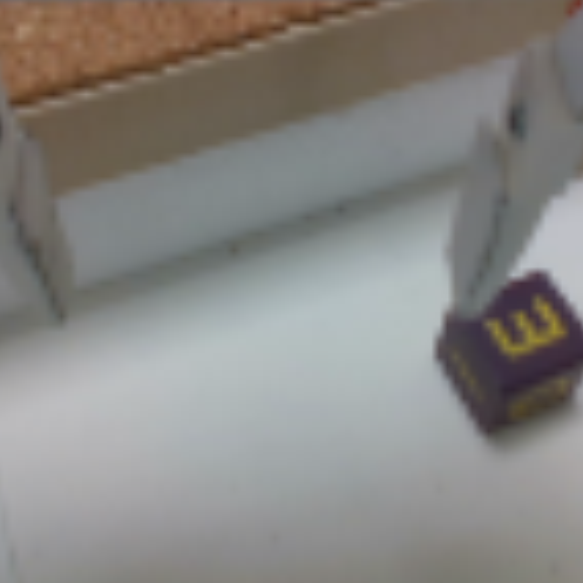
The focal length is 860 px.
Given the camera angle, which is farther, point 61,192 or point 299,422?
point 299,422

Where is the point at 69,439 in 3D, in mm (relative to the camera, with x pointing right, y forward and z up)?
(-74, 291, -49)

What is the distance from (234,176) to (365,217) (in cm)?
6.4

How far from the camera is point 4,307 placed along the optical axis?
30.6 cm

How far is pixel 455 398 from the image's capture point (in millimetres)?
300

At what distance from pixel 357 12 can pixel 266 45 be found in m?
0.029

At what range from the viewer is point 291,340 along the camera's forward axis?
31.1cm

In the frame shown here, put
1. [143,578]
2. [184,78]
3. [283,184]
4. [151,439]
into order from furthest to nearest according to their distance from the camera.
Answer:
1. [283,184]
2. [151,439]
3. [143,578]
4. [184,78]

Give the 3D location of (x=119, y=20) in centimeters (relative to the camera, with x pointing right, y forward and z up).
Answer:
(-4.7, 23.6, 7.4)

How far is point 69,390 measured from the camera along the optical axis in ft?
0.983

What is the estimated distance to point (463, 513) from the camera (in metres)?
0.280

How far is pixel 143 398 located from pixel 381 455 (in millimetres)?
83

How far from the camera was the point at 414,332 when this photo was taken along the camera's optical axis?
313mm

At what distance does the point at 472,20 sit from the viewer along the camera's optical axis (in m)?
0.264

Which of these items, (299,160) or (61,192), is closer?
(61,192)

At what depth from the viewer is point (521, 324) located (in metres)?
0.275

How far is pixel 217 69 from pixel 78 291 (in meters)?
0.117

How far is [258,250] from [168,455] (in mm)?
87

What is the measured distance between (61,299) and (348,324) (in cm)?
14.7

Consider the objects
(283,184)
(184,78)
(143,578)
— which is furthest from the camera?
(283,184)

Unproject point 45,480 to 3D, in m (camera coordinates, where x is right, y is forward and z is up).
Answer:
(-0.080, 0.284, -0.061)

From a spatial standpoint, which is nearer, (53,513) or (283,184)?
(53,513)

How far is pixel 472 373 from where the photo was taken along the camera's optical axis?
0.913ft
